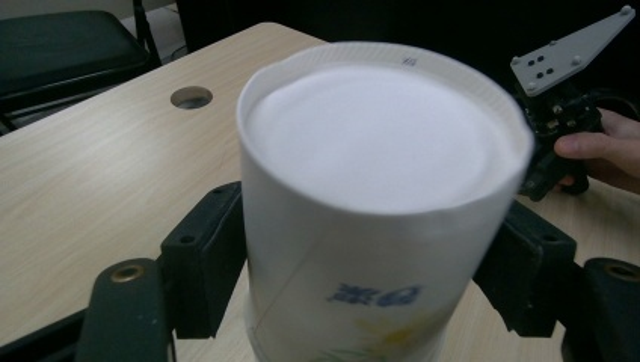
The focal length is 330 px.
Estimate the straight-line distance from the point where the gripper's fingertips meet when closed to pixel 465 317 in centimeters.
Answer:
19.5

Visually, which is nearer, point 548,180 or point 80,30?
point 548,180

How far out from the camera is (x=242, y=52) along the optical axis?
486mm

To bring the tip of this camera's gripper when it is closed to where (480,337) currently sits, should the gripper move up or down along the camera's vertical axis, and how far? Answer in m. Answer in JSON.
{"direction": "down", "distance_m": 0.108}

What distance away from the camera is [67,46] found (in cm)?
85.4

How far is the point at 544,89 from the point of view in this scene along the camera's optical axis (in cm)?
25.9

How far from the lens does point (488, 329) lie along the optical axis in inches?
9.62

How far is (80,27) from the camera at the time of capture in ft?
3.015

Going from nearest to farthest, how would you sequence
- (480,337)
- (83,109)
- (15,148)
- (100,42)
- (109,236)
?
1. (480,337)
2. (109,236)
3. (15,148)
4. (83,109)
5. (100,42)

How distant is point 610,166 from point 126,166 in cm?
45.4

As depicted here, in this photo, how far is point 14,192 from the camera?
0.922ft

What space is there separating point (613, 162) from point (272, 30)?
48.3 cm

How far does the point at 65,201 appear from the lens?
0.920ft

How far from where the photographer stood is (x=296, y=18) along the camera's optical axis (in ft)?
3.602

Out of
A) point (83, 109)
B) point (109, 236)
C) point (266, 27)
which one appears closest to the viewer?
point (109, 236)

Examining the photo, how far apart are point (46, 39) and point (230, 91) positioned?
2.623ft

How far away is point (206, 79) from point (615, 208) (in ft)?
1.623

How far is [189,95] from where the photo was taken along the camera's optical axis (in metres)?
0.400

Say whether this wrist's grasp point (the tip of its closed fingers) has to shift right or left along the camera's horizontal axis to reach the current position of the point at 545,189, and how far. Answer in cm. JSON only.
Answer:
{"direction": "right", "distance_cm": 18.3}

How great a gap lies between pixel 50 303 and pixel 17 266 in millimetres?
45

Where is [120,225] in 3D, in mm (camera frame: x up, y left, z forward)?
(-37, 166, 271)

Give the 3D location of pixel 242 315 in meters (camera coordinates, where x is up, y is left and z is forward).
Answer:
(-0.096, 0.056, 0.233)

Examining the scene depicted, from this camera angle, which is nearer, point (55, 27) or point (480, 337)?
point (480, 337)

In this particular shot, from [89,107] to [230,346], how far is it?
31.3 centimetres

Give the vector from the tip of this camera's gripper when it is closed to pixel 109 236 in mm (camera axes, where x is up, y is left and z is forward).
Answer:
(-37, 180, 149)

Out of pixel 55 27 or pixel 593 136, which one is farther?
pixel 55 27

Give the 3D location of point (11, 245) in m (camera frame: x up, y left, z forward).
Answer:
(-0.049, 0.237, 0.250)
